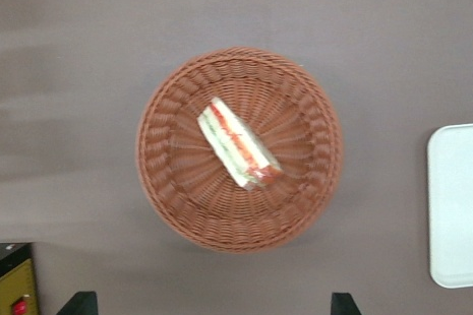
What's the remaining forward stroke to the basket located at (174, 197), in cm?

43.4 cm

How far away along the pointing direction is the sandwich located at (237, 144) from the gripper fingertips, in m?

0.358 m

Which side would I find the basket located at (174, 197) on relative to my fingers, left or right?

left

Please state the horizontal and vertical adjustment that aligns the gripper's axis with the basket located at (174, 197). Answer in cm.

9.5 cm left, then 5.9 cm down

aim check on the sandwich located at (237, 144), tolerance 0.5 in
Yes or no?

no

